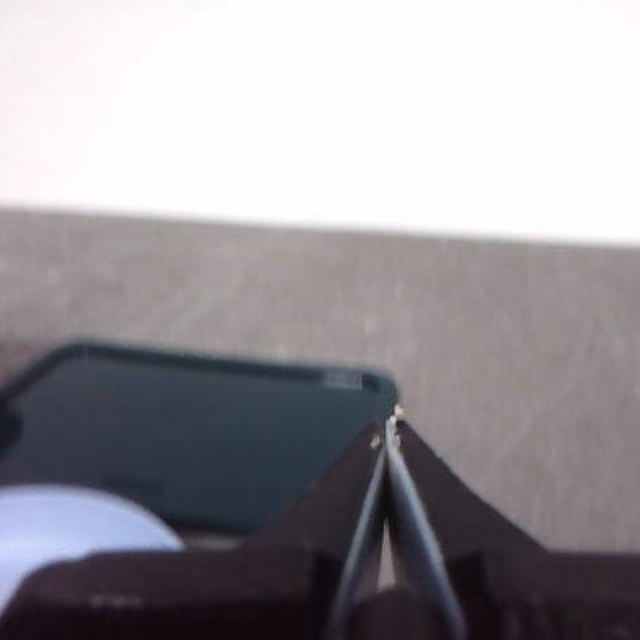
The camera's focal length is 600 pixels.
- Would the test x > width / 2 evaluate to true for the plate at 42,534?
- No
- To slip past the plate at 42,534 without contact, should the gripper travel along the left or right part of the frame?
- Right
